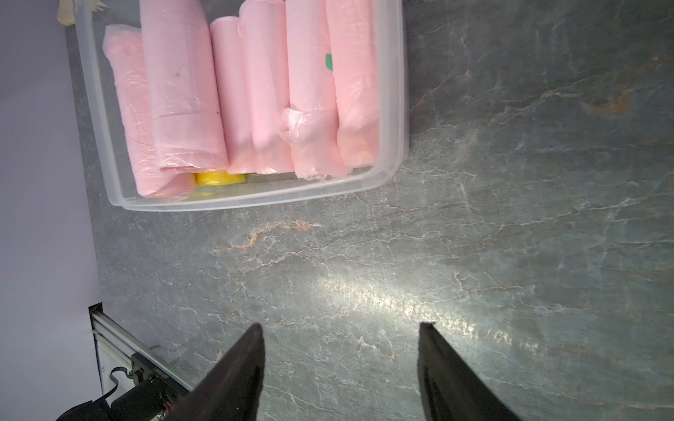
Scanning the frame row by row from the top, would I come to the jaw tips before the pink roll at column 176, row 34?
no
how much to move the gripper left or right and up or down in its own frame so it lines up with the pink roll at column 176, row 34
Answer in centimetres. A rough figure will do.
12 centimetres to the left, then 12 centimetres up
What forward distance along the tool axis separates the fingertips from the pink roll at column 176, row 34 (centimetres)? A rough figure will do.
~14 centimetres
